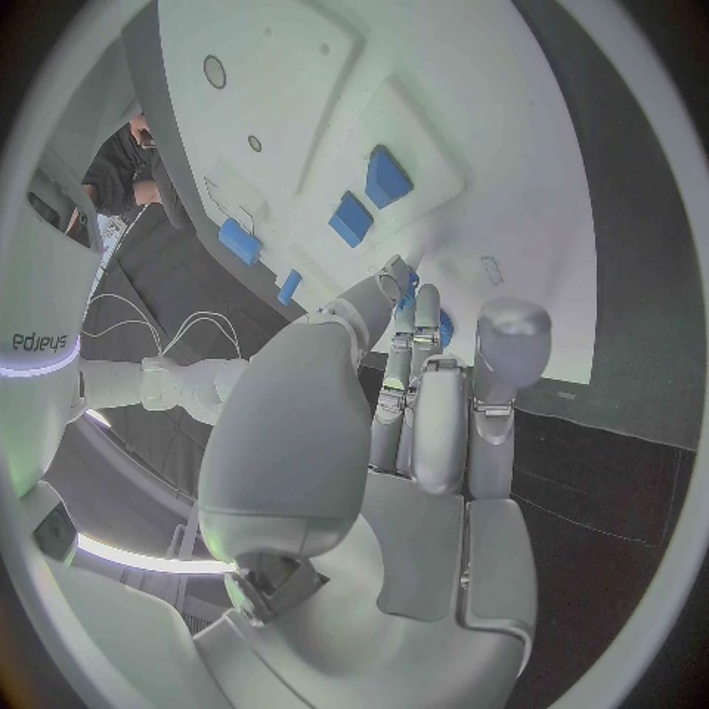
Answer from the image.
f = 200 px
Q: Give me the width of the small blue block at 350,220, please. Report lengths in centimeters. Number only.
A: 2.0
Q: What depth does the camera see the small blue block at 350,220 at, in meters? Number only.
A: 0.108
